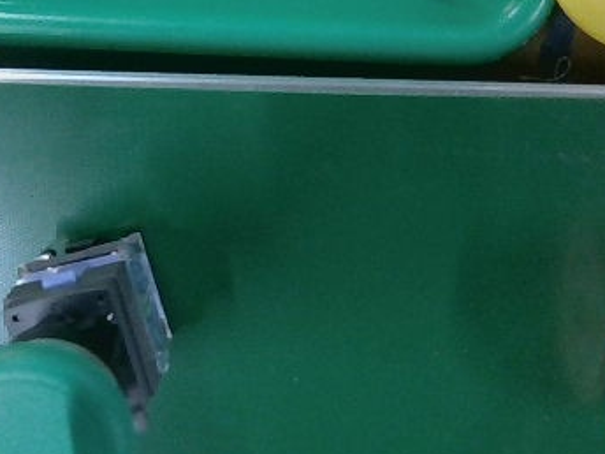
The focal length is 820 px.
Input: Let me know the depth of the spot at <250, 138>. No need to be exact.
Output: 21 cm
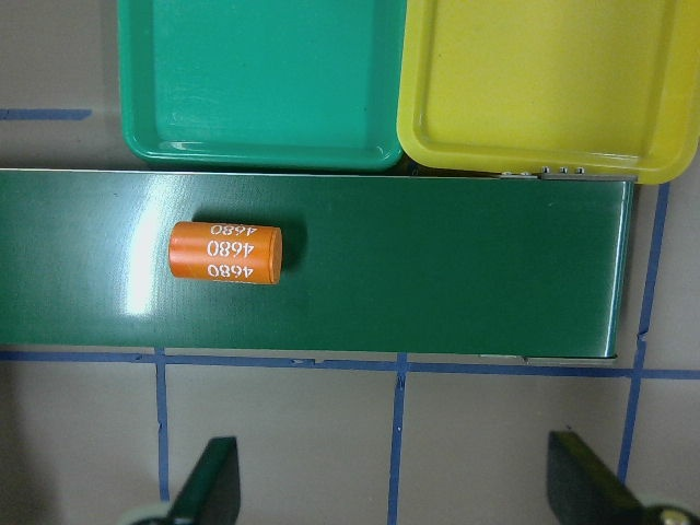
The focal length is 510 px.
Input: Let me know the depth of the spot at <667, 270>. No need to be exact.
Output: 49 cm
